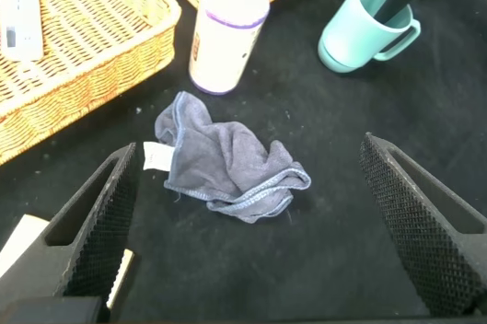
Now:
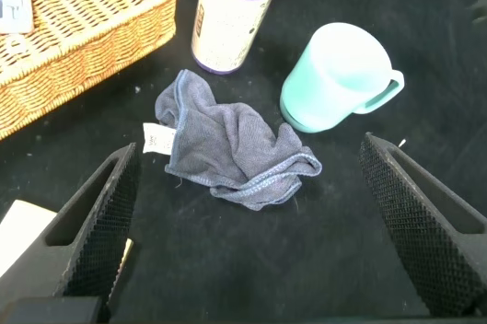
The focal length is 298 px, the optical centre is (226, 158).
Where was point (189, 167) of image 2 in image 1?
[186, 182]
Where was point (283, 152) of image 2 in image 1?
[274, 167]
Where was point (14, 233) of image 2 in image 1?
[22, 246]
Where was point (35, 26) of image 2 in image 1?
[45, 53]
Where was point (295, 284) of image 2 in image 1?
[289, 294]
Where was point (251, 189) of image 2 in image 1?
[245, 202]
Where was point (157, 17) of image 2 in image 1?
[157, 43]
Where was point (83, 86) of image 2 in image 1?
[88, 108]
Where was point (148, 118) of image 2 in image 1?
[148, 137]
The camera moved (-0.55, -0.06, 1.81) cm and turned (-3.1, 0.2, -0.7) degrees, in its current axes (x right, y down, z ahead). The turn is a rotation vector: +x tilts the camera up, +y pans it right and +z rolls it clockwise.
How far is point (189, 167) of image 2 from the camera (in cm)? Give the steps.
Match in image 1: (186, 182)
Lens distortion: small
Without the rotation = (186, 182) rotated by (3.1, -0.2, 0.7) degrees = (185, 165)
Disparity in x = 185 - 189 = -4 px, too small to triangulate
Estimated depth ≈ 27.0 cm
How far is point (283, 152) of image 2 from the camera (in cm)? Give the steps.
Match in image 1: (274, 167)
Lens distortion: small
Without the rotation = (274, 167) rotated by (3.1, -0.2, 0.7) degrees = (273, 151)
Disparity in x = 273 - 283 = -10 px
Pixels from centre = 273 - 226 = 47 px
Depth = (focal length * move right - pixels from centre * move ahead) / disparity = (298 * (-0.55) - 47 * 1.81) / (-10) = (-163.9 - 85.07) / (-10) = -248.97 / (-10) = 24.9 cm
